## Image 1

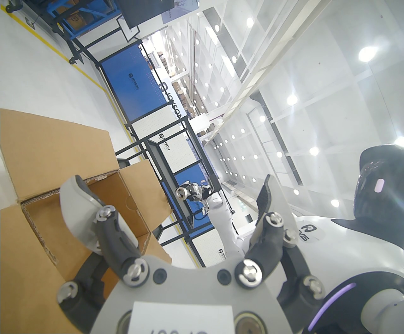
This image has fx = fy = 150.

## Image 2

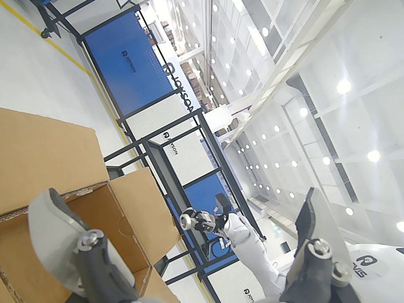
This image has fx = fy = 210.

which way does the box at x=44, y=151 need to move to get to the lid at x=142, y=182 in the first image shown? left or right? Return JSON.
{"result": "right"}
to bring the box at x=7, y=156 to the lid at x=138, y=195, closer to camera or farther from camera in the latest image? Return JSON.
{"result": "farther"}
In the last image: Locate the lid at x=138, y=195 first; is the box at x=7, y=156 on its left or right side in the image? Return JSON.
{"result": "left"}
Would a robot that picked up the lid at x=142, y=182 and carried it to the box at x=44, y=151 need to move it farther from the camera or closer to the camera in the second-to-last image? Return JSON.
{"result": "closer"}
